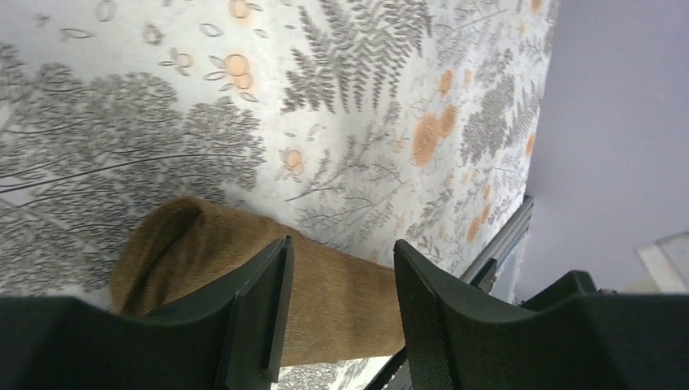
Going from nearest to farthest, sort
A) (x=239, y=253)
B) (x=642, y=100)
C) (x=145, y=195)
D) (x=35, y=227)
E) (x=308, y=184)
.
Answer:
(x=35, y=227), (x=145, y=195), (x=239, y=253), (x=308, y=184), (x=642, y=100)

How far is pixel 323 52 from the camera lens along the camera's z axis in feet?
0.646

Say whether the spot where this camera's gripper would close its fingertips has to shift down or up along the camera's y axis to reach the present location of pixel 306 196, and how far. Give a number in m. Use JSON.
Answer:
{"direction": "up", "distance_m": 0.020}

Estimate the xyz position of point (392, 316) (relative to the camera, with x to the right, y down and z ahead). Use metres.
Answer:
(0.038, 0.095, 0.282)

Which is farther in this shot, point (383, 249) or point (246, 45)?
point (383, 249)

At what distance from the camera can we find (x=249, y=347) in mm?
84

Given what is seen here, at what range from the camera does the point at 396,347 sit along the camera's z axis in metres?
0.299

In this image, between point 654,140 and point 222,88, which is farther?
point 654,140

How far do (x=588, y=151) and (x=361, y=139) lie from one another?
1.836 feet

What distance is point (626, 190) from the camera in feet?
1.980

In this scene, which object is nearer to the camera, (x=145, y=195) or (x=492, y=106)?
(x=145, y=195)

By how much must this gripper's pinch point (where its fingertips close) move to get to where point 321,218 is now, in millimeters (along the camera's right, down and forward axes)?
(-14, -6, 86)

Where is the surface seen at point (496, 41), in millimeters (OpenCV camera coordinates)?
(161, -169, 371)

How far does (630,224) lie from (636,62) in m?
0.281

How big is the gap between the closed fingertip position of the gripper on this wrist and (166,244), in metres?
0.079

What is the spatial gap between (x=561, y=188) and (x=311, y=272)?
2.097 feet

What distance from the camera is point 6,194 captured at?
0.113 meters

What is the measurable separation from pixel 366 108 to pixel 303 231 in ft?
0.307

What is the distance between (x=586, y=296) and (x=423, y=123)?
0.282 metres

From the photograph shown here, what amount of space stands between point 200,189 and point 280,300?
0.245ft

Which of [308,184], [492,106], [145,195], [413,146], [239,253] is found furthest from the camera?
[492,106]

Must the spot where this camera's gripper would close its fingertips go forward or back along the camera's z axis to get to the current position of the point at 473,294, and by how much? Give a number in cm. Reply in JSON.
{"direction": "back", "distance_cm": 6.4}

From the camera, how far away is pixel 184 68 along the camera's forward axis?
5.66 inches

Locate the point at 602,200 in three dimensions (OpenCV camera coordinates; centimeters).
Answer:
(47.1, 0.3, 63.5)

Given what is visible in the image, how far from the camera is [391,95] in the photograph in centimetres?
25.7

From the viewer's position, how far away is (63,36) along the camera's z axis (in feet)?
0.371

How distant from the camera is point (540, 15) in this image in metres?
0.454
